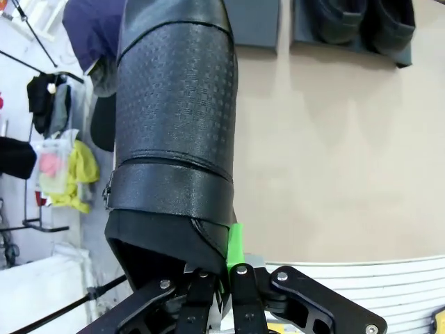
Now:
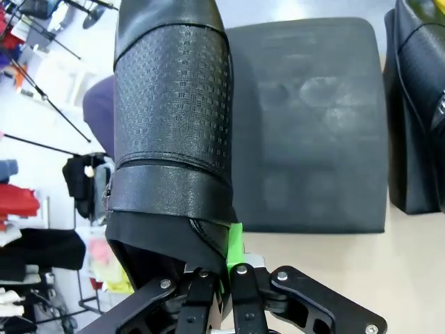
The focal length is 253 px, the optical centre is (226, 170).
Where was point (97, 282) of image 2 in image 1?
[42, 198]
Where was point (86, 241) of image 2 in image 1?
[38, 153]
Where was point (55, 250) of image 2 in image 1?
[8, 155]
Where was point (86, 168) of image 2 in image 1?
[49, 85]
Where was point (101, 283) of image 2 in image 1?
[45, 199]
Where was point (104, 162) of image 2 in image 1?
[67, 81]
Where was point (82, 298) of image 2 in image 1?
[26, 216]
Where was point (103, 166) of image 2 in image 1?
[65, 84]
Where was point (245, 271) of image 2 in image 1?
on the gripper
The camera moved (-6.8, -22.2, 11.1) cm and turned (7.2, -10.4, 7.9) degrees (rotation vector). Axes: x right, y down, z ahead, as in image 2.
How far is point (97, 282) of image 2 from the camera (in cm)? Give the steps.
Match in image 1: (42, 198)
Lens distortion: too large to triangulate
Depth by eye ~ 140.5 cm
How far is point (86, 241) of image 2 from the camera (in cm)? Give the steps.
Match in image 1: (38, 153)
Lens distortion: too large to triangulate
Depth by eye ~ 136.2 cm
